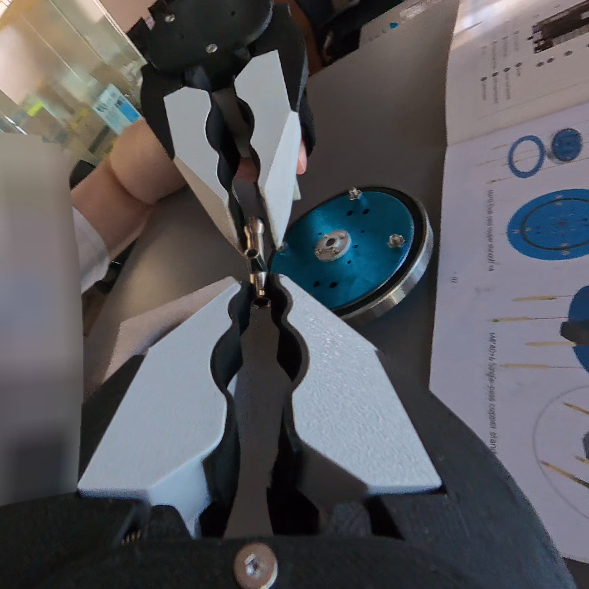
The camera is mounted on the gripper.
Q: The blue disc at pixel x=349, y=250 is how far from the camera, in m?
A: Somewhere near 0.195 metres.
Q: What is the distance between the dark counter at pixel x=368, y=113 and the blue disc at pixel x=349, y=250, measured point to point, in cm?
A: Close to 17.6 centimetres.
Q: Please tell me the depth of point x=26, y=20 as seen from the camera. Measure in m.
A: Maybe 2.630 metres.
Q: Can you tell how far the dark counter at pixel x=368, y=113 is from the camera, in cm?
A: Roughly 31.6 centimetres.
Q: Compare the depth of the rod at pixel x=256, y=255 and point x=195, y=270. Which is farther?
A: Point x=195, y=270 is the more distant one.
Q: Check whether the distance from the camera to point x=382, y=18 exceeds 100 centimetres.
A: yes
